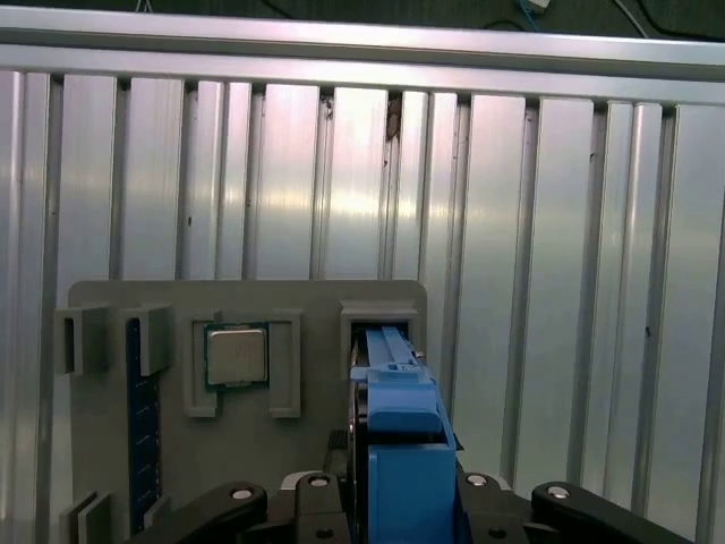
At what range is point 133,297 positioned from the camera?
256 millimetres

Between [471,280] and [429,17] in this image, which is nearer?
[471,280]

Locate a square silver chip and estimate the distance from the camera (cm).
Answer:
[236,355], 24.9 cm

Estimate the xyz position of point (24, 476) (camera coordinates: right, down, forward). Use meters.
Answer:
(-0.204, 0.121, 0.270)

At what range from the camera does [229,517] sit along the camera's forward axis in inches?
3.90

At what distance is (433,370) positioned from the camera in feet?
0.873

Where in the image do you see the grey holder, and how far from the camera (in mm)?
[318, 299], 255 mm

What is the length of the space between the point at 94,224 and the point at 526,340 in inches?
10.45

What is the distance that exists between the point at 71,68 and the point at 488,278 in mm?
276

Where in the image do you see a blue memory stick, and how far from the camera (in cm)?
[142,435], 24.4 cm

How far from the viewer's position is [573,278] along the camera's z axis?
0.867ft

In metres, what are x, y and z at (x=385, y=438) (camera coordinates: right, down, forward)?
(0.007, 0.041, 0.114)

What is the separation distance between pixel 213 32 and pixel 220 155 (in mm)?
72

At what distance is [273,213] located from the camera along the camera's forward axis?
0.868 ft

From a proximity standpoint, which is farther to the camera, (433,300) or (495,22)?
(495,22)

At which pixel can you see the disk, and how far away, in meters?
(399, 425), 0.113 meters

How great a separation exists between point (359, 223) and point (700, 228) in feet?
0.662

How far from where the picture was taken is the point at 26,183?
0.266m

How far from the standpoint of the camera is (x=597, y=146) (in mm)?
266

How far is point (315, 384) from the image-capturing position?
0.841 ft
